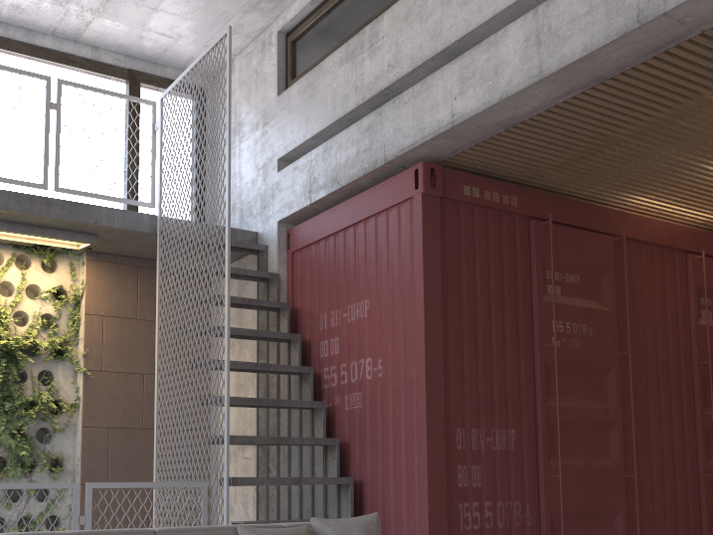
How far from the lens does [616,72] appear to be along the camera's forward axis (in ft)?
16.7

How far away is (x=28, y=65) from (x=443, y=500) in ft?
18.0

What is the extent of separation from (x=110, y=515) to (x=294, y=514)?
178 cm

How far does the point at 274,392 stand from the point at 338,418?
2.84ft

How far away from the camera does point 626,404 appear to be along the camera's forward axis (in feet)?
22.8

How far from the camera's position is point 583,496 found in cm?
640

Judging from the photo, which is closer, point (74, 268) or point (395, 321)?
point (395, 321)

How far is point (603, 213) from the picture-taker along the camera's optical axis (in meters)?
7.18

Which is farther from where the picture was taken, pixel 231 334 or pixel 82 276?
pixel 82 276

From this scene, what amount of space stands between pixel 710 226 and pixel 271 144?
3.99m

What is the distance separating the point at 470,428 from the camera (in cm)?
598

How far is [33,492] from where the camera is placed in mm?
7199

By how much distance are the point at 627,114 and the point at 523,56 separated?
2.88 ft

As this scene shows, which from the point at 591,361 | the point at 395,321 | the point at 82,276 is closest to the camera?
the point at 395,321

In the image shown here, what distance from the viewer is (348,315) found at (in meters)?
6.76

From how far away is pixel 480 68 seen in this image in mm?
5624

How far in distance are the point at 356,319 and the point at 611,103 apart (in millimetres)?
2367

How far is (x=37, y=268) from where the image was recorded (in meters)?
7.76

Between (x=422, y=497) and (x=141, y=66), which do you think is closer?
(x=422, y=497)

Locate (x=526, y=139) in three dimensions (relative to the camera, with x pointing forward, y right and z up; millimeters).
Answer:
(6013, 1134, 840)

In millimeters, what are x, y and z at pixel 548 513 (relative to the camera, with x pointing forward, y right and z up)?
(6166, 1392, -1774)

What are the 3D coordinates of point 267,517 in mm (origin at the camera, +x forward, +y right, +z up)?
(7166, -757, -2107)

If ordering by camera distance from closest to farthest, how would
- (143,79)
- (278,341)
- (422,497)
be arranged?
1. (422,497)
2. (278,341)
3. (143,79)
